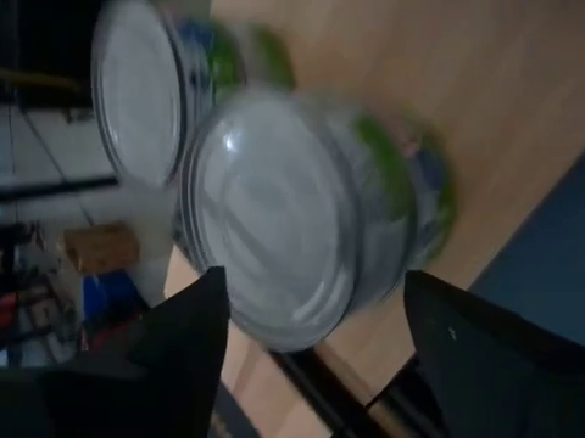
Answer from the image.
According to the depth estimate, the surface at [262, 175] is 0.126 m from the camera.
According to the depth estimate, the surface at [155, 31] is 0.152 m from the camera.
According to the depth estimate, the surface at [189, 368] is 0.076 m from the camera.
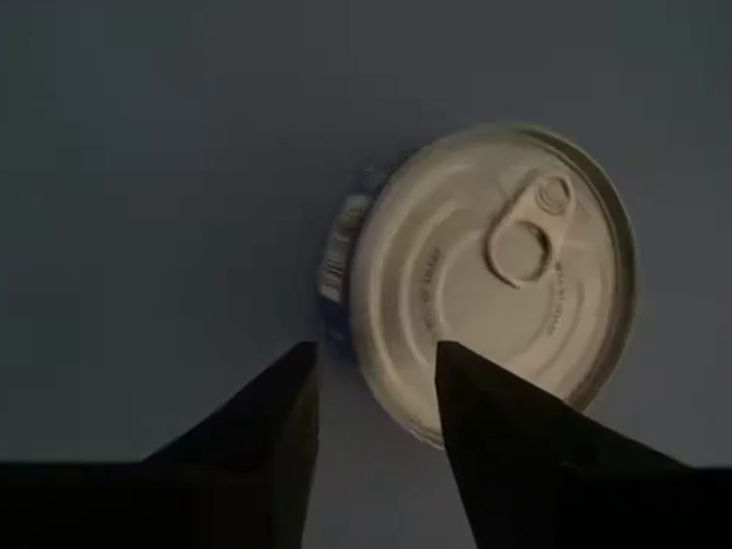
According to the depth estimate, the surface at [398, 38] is 0.146 m from the camera.
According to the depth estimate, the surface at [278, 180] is 0.137 m from the camera.
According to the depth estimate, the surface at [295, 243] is 0.140 m from the camera.
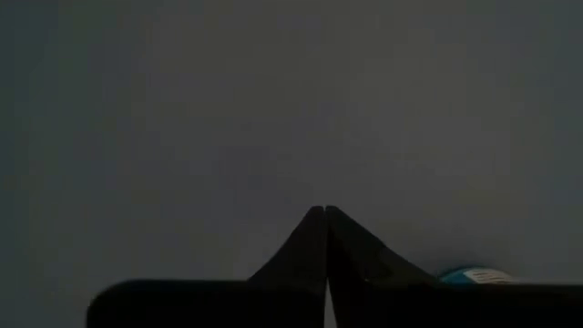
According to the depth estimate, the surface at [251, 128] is 0.152 m from the camera.
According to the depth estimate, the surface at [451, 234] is 0.171 m from the camera.
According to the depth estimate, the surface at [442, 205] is 0.169 m from the camera.
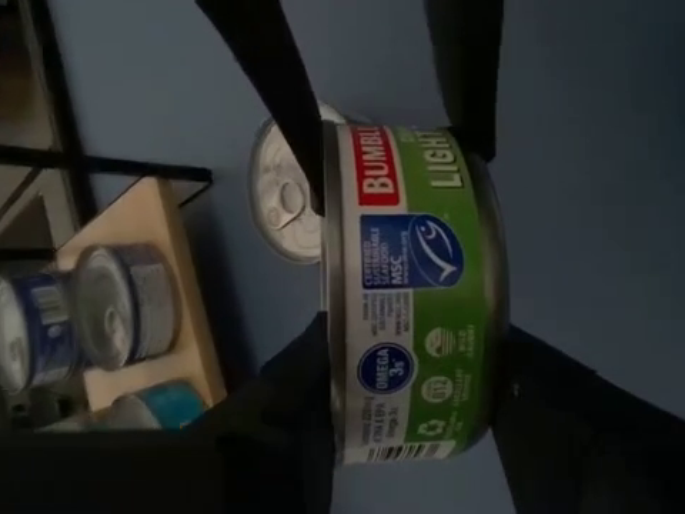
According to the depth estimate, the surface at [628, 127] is 0.171 m from the camera.
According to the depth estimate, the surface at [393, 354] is 0.082 m from the camera.
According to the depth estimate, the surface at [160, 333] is 0.301 m from the camera.
